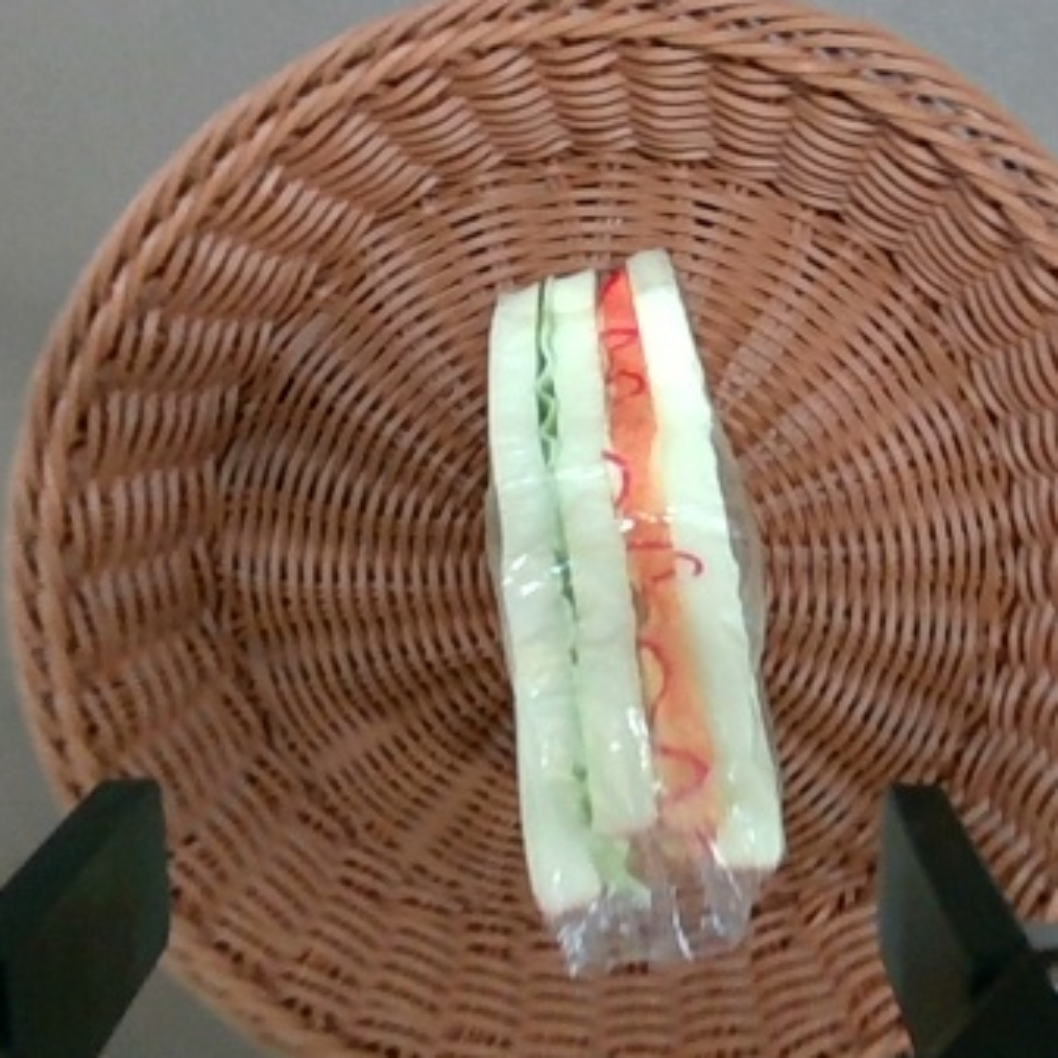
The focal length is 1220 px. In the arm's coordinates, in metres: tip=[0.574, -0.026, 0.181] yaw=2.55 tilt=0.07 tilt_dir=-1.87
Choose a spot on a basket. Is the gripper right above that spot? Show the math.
Basket: pixel (943, 358)
Going straight down, the gripper lands at: (565, 643)
Error right in the picture ≈ 0.096 m
Error up in the picture ≈ 0.049 m
Picture right, in the arm's axes = (cos(yaw), sin(yaw)) = (cos(2.55), sin(2.55)) = (-0.830, 0.558)
Picture up, in the arm's axes = (-sin(yaw), cos(yaw)) = (-0.558, -0.830)
Move = error right · picture right + error up · picture up = 0.096 · (-0.830, 0.558) + 0.049 · (-0.558, -0.830) = (-0.107, 0.013) m
Target = tip + move = (0.574, -0.026) + (-0.107, 0.013) = (0.467, -0.013) m
Length of the move = √((-0.107)² + 0.013²) = 0.108 m
Lined up (within 0.02 m)? 0.108 ≥ 0.02, so no
